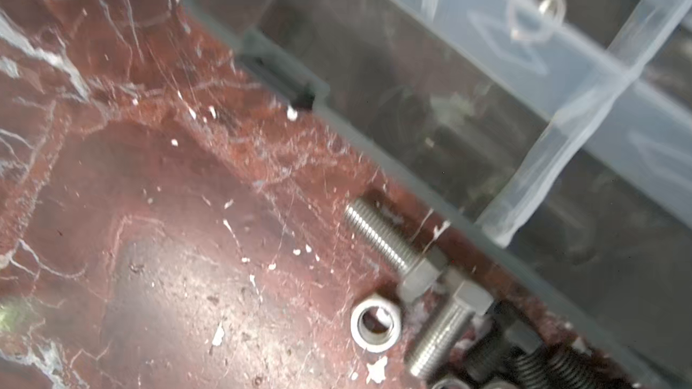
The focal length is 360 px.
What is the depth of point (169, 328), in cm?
19.2
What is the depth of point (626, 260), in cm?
16.4
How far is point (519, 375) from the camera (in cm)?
16.0
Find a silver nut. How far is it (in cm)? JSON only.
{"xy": [376, 321], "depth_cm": 17.8}
